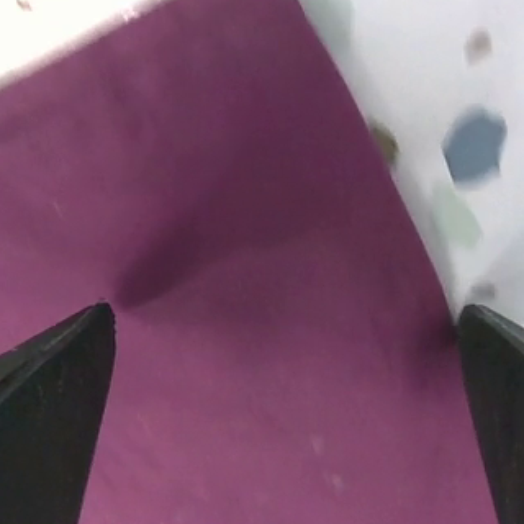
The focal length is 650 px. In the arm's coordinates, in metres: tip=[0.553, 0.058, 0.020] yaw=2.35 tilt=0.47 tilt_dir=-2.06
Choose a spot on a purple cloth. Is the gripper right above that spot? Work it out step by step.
Purple cloth: pixel (185, 172)
Where the gripper would land: (290, 306)
Offset right in the image ~ -0.023 m
Offset up in the image ~ 0.034 m
Image right, in the arm's axes = (cos(yaw), sin(yaw)) = (cos(2.35), sin(2.35)) = (-0.703, 0.711)
Image up, in the arm's axes = (-sin(yaw), cos(yaw)) = (-0.711, -0.703)
Move = offset right * image right + offset up * image up = -0.023 * (-0.703, 0.711) + 0.034 * (-0.711, -0.703) = (-0.008, -0.040) m
New position = tip + move = (0.553, 0.058) + (-0.008, -0.040) = (0.545, 0.018) m
Length of the move = sqrt((-0.008)**2 + (-0.040)**2) = 0.041 m
Lined up (within 0.02 m)? 0.041 >= 0.02, so no
